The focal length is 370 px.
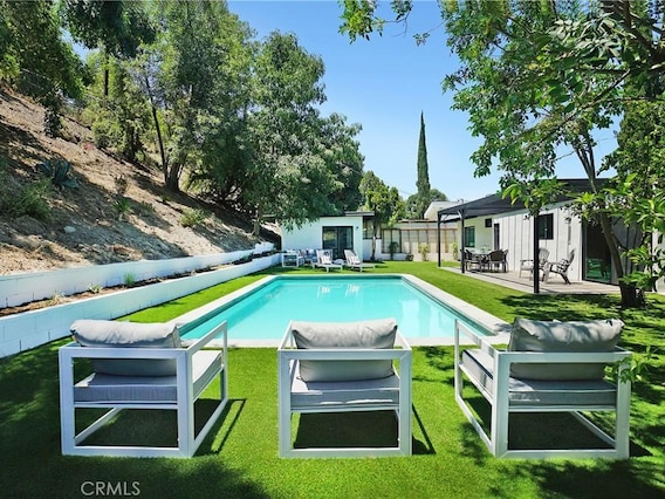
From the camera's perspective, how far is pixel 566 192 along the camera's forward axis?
2850mm

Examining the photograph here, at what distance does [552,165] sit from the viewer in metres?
6.39

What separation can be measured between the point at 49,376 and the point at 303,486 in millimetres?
3420

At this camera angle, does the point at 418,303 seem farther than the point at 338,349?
Yes

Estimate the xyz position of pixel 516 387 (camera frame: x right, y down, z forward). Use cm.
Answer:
(136, 102, 282)

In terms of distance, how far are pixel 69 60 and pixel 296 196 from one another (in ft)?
33.5

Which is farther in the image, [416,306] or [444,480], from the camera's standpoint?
[416,306]

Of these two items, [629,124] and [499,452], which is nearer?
[499,452]

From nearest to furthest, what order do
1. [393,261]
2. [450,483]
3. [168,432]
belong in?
[450,483] → [168,432] → [393,261]

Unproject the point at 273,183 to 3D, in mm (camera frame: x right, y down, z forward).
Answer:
(-2951, -3276, 18462)

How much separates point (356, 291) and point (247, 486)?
10.5 m

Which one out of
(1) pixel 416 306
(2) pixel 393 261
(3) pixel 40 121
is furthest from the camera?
(2) pixel 393 261

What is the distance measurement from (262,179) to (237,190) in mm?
6370

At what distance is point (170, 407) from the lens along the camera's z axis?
269cm

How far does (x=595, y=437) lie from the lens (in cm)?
312

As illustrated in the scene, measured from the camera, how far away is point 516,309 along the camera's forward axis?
7.85m

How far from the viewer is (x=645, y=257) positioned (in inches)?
85.6

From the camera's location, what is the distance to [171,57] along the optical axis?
16.5 m

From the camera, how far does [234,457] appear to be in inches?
106

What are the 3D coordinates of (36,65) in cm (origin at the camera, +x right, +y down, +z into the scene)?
(-771, -481, 947)

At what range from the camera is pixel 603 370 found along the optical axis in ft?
9.46

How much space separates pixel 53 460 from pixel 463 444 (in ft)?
9.95

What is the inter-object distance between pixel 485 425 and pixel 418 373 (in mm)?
1168
